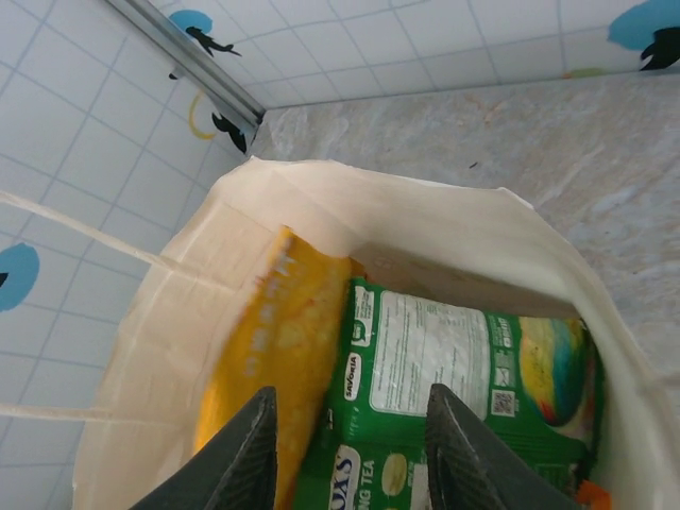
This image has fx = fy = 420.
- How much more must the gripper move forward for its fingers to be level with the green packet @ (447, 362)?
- 91mm forward.
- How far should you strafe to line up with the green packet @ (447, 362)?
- Roughly 48mm to the right.
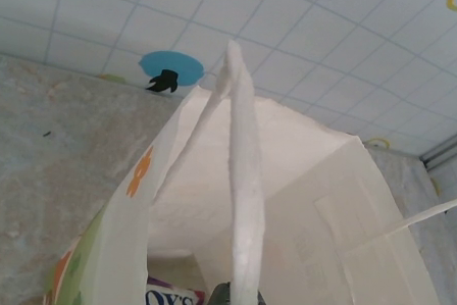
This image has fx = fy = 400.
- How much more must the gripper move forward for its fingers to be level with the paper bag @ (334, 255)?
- 131mm forward.
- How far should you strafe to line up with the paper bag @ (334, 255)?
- Roughly 65mm to the right.
